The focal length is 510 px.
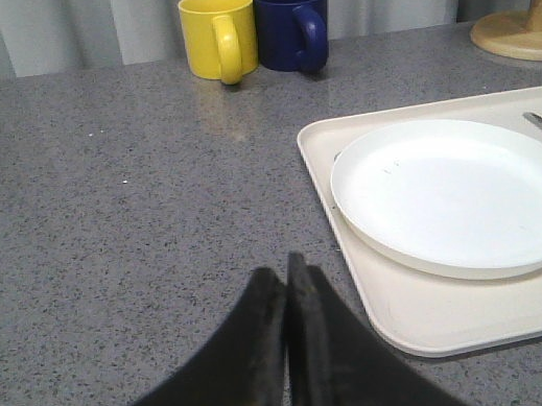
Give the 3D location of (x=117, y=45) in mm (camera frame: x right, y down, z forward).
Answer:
(-202, -208, 678)

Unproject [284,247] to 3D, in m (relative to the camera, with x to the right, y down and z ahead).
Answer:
(0.010, 0.032, 0.366)

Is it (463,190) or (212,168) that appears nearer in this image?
(463,190)

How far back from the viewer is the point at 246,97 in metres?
0.566

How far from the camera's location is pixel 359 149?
0.437 m

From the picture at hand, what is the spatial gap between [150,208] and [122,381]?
158 mm

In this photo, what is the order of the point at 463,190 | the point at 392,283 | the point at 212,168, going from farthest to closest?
the point at 212,168
the point at 463,190
the point at 392,283

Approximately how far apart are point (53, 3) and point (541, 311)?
620 millimetres

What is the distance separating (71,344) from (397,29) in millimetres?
581

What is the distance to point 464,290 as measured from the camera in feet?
1.047

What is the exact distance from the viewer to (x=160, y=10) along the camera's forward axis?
64.9 cm

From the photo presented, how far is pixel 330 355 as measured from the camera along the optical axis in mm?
80

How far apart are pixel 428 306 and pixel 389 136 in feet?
0.609

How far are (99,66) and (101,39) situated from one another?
0.039 metres

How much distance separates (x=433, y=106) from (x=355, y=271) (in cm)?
23.9

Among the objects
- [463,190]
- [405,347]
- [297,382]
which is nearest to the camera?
[297,382]

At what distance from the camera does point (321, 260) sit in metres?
0.353

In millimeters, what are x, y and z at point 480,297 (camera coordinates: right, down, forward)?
(128, 58, 314)

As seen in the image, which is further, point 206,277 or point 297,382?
point 206,277

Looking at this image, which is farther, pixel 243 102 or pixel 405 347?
pixel 243 102

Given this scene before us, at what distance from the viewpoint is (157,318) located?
325 mm

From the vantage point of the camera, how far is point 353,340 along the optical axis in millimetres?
85

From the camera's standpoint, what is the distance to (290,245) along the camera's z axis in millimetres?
368
